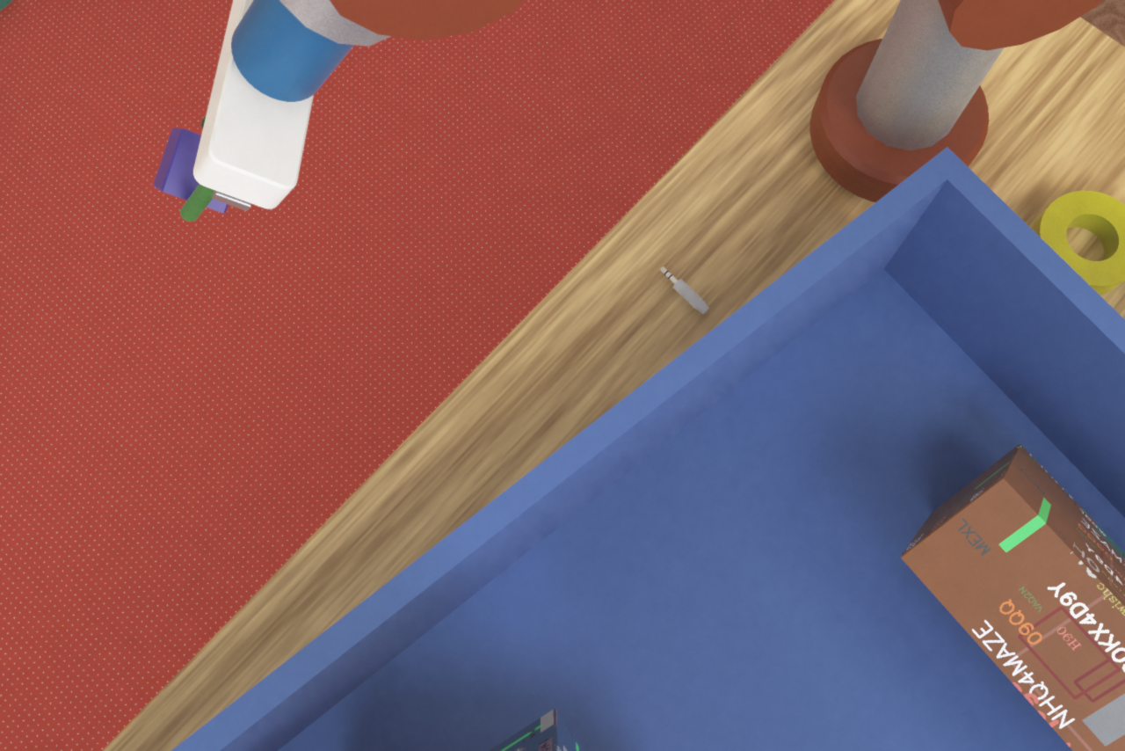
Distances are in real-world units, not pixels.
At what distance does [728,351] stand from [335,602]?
269 millimetres

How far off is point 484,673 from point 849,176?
37.5 cm

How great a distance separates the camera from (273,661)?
594mm

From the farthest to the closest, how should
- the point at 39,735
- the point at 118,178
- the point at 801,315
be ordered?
1. the point at 118,178
2. the point at 39,735
3. the point at 801,315

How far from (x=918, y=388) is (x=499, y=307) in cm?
106.6

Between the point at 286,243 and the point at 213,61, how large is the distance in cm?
37.0

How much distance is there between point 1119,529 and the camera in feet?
2.00

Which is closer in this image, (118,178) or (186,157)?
(186,157)

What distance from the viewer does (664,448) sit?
62.6 centimetres

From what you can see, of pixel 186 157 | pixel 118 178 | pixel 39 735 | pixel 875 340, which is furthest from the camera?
pixel 118 178

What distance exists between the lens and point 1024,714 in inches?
22.79

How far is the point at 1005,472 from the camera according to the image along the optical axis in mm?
512

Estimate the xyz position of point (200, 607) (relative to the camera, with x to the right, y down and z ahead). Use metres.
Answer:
(-0.521, 0.333, 1.513)

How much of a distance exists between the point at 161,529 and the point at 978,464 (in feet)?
4.13

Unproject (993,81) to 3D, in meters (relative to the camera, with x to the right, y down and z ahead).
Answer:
(0.289, -0.197, 0.703)

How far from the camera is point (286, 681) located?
47.5cm

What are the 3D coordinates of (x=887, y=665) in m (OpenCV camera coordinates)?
(0.182, 0.162, 0.587)

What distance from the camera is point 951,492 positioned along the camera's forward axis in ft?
2.02

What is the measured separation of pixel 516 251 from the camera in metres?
1.68

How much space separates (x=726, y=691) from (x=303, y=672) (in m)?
0.24

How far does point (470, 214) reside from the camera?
5.569 feet

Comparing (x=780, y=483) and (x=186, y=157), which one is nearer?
(x=186, y=157)

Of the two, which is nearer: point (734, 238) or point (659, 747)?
point (659, 747)
